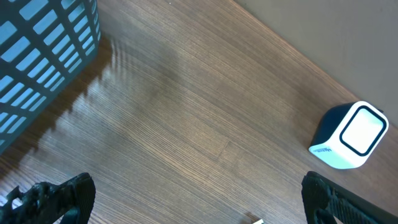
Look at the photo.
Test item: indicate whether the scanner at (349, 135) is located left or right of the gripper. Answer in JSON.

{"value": "right"}

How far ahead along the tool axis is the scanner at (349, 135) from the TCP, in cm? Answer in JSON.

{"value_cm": 25}

